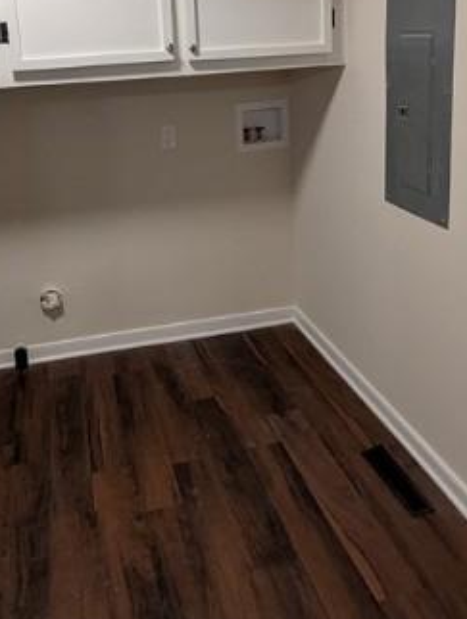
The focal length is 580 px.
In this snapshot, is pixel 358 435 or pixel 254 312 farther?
pixel 254 312

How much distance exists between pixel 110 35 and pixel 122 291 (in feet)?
4.41

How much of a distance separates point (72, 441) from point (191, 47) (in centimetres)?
163

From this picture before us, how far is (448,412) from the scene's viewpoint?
2147 millimetres

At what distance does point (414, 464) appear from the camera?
235 centimetres

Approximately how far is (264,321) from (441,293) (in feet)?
4.40

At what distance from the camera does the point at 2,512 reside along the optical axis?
217 centimetres

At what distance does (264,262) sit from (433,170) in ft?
4.42

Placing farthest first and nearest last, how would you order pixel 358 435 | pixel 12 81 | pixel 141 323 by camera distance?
pixel 141 323
pixel 358 435
pixel 12 81

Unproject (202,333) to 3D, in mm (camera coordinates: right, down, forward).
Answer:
(-172, 86, 3181)

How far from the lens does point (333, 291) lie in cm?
281

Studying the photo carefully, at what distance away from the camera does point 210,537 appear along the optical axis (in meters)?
2.07

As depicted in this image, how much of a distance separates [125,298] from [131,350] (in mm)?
268

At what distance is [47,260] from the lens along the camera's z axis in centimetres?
278

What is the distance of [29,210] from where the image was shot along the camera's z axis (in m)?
2.65

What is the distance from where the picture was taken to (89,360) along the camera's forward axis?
3.00 meters

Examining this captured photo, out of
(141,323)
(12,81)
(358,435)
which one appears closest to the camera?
(12,81)

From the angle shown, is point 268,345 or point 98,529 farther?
point 268,345

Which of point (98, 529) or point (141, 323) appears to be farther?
point (141, 323)

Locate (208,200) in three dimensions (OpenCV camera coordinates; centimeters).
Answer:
(-13, -56, 289)

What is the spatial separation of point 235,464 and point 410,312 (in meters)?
0.85

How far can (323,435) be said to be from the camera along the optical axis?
2.50m

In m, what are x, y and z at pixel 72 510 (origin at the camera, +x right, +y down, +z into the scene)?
(-0.56, 0.64, 2.18)
